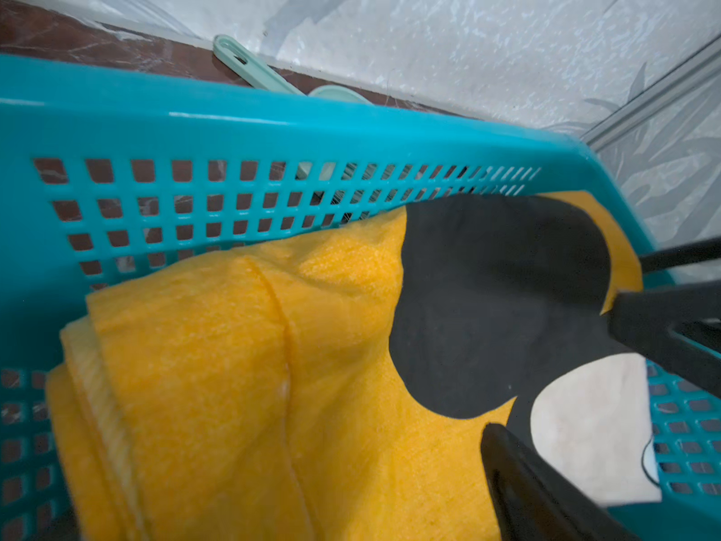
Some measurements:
Point (610, 186) has a depth from the camera of 217 mm.
The vector from point (143, 240) to point (26, 226) has a length of 31 mm.
The distance from the camera to point (143, 240) is 104 mm.
The distance from the camera to point (461, 245) is 175 mm.
The camera's distance to point (27, 175) comes out to 70 mm.
Point (132, 126) appears at a camera distance of 74 mm.
Point (164, 56) appears at a camera distance of 206 mm.
